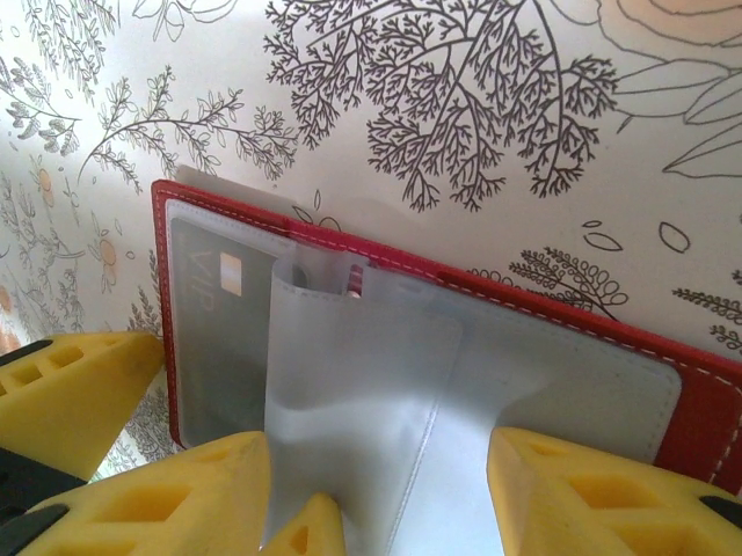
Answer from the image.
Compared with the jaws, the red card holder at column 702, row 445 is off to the right.
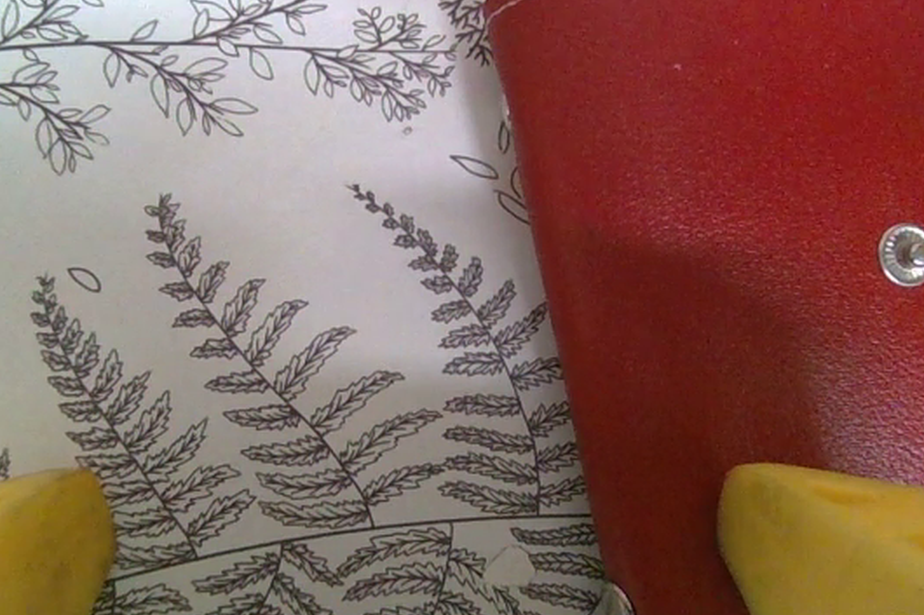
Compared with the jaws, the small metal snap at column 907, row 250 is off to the right.
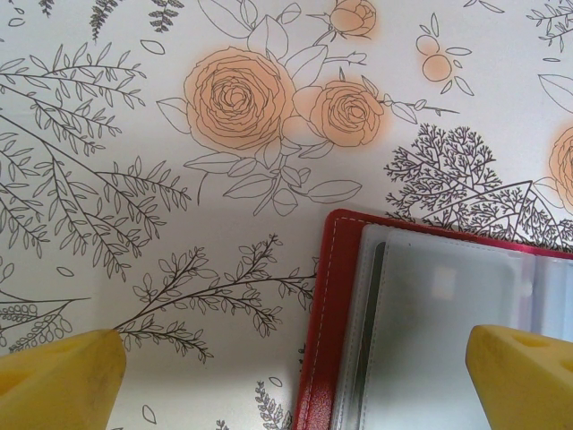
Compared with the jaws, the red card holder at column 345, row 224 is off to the right.
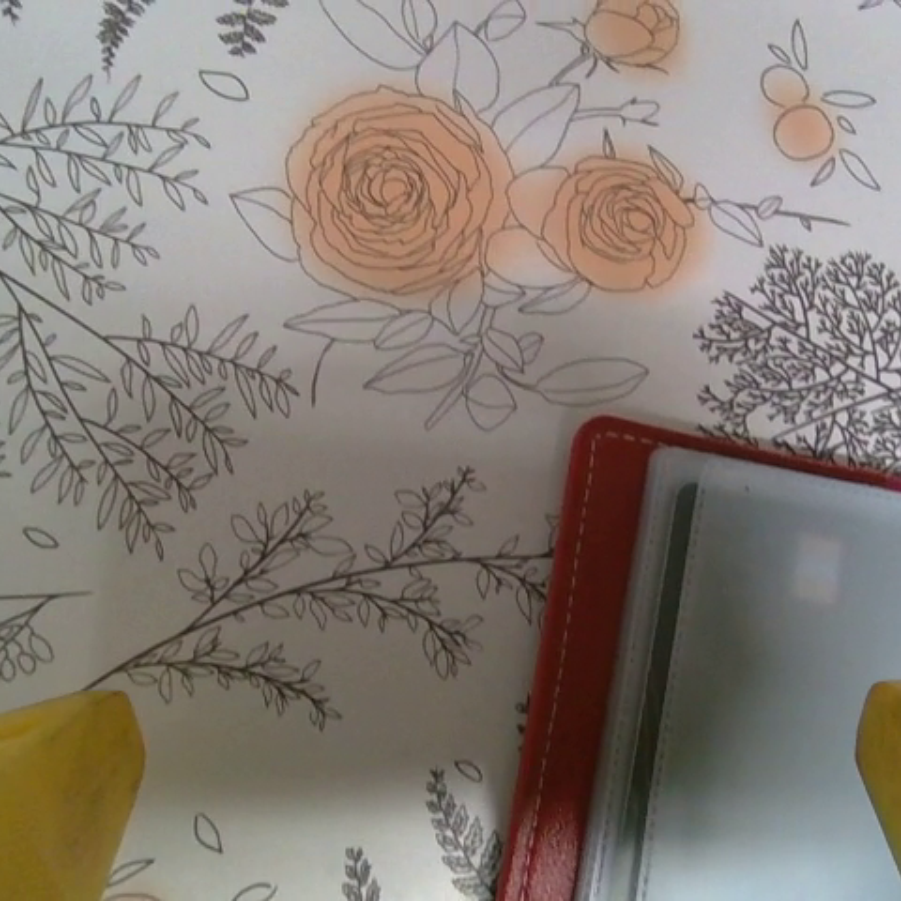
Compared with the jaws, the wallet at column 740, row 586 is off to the right.
